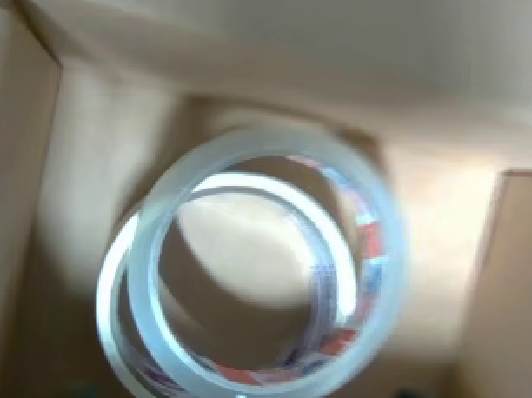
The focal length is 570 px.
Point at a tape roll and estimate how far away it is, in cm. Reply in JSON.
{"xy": [279, 388], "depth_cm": 18.9}
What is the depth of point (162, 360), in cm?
17.9
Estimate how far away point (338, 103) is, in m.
0.169
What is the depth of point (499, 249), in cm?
23.2
